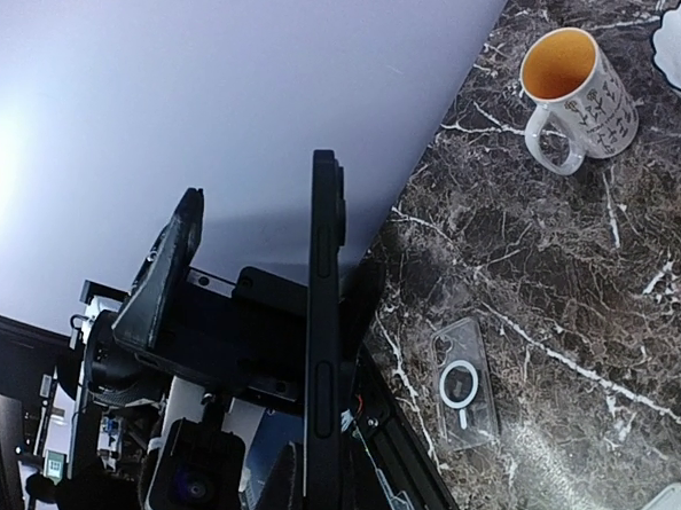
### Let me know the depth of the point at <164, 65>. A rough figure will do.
Roughly 0.47 metres.

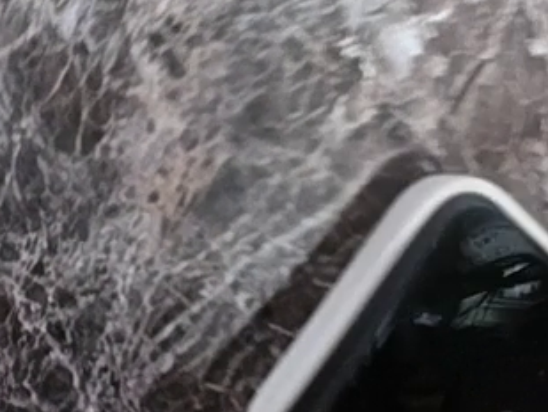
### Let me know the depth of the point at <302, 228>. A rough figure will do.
Roughly 0.12 metres.

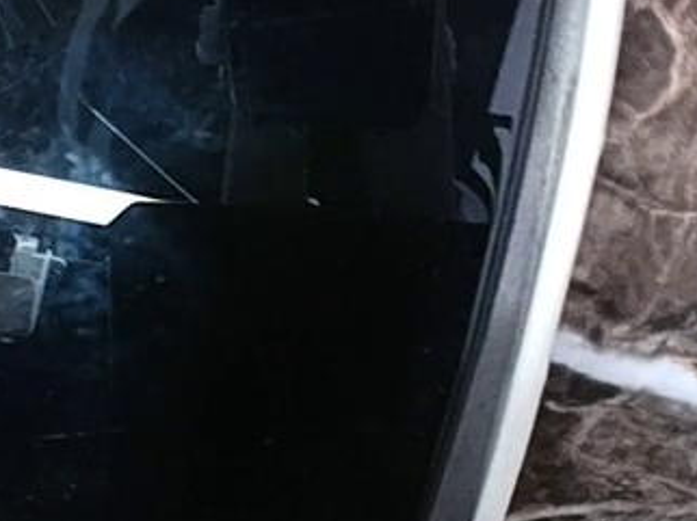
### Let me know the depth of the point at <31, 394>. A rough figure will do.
Roughly 0.07 metres.

